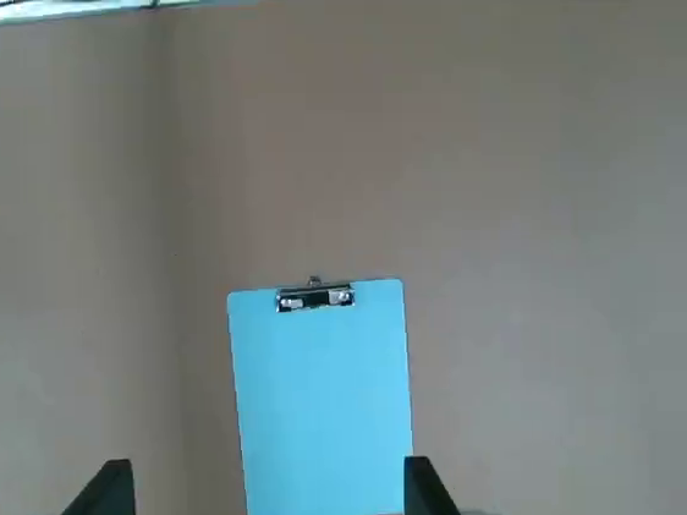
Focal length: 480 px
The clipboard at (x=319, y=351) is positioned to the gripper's right.
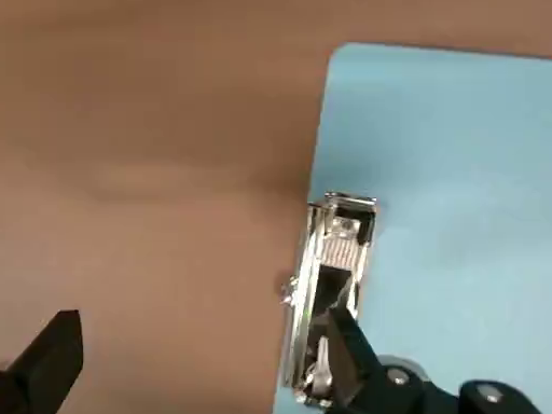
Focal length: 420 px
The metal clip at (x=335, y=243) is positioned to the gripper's right.
